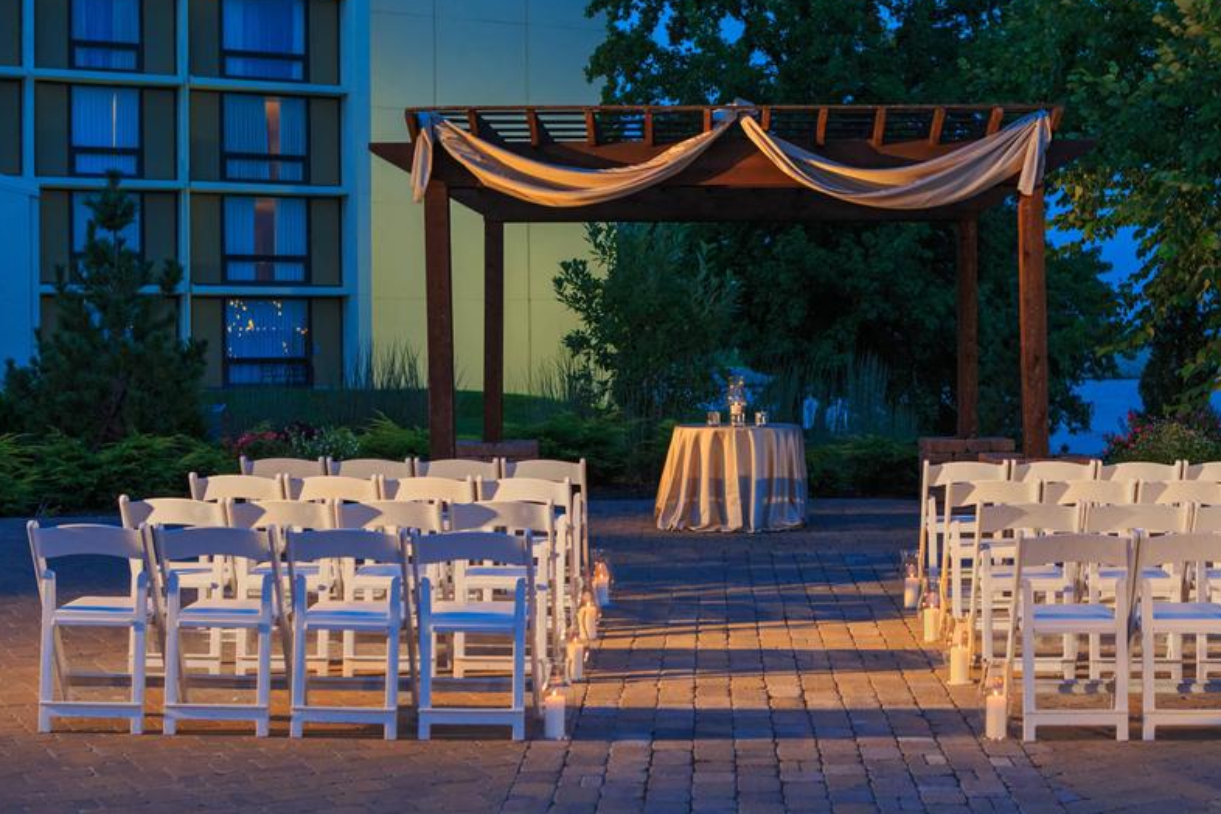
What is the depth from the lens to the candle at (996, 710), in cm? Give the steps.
Edges: (996, 679), (996, 741)
Real size across the view ≈ 24.5 cm
Apparent size = 741 - 679 = 62 px
Focal length ≈ 1800 px
Depth = focal length · real size / apparent size = 1800 · 24.5 / 62 = 711.3 cm
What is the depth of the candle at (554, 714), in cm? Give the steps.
Edges: (555, 687), (554, 740)
Real size across the view ≈ 21.0 cm
Apparent size = √((555 - 554)² + (740 - 687)²) = 53 px
Depth = focal length · real size / apparent size = 1800 · 21.0 / 53 = 713.2 cm
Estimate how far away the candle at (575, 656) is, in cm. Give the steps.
Edges: (575, 635), (575, 682)
Real size across the view ≈ 21.6 cm
Apparent size = 682 - 635 = 47 px
Depth = focal length · real size / apparent size = 1800 · 21.6 / 47 = 827.2 cm
